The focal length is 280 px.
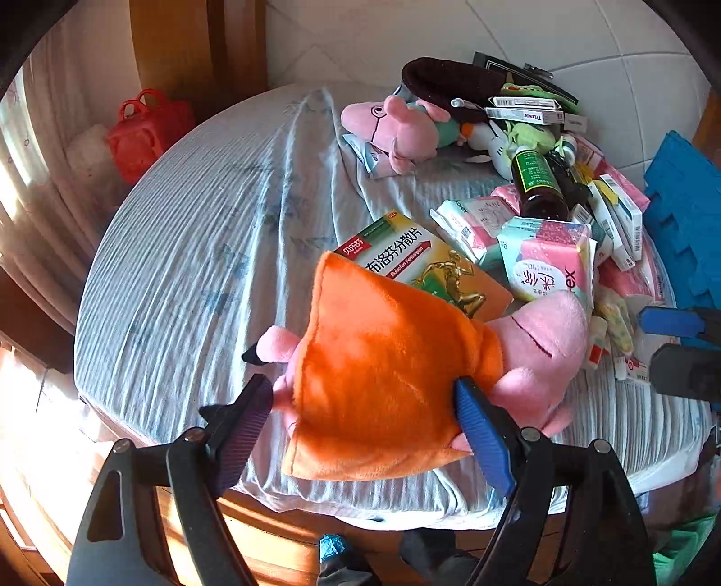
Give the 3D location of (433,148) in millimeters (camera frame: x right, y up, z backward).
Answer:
(94, 198, -302)

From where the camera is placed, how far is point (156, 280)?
21.7cm

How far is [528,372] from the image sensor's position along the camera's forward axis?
9.8 centimetres

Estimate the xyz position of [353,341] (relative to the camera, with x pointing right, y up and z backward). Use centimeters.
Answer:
(-0.2, -1.4, -10.3)

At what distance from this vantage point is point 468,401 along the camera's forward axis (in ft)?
0.304

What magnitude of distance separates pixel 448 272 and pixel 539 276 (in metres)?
0.079

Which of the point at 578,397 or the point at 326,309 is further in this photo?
the point at 578,397

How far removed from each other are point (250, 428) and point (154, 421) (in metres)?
0.144

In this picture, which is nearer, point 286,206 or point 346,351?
point 346,351

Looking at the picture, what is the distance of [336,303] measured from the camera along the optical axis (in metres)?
0.110

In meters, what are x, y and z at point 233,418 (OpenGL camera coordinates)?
(-0.041, -0.037, -0.078)

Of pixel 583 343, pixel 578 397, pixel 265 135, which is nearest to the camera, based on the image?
pixel 583 343

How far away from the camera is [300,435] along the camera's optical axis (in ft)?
0.304

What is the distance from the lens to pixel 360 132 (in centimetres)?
29.0

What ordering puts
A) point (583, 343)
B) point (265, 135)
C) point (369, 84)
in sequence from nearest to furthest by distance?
point (583, 343), point (265, 135), point (369, 84)

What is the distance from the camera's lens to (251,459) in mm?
152

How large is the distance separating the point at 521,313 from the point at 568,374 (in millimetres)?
42

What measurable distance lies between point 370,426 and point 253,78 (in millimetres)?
807

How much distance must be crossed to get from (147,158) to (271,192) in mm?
516

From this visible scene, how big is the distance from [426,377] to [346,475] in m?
0.051

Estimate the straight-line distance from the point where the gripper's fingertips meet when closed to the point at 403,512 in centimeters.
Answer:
11.1

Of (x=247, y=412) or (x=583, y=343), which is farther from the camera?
(x=583, y=343)

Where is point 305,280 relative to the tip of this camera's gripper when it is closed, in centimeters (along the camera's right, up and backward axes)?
(-4.4, 5.5, -9.6)

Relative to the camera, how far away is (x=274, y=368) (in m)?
0.187

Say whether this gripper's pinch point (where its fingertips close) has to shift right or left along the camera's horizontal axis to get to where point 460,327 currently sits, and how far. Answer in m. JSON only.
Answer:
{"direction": "right", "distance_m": 0.044}

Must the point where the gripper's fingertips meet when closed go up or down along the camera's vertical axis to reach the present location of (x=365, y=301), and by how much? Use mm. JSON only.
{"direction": "up", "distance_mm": 36}

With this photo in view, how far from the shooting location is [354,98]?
482mm
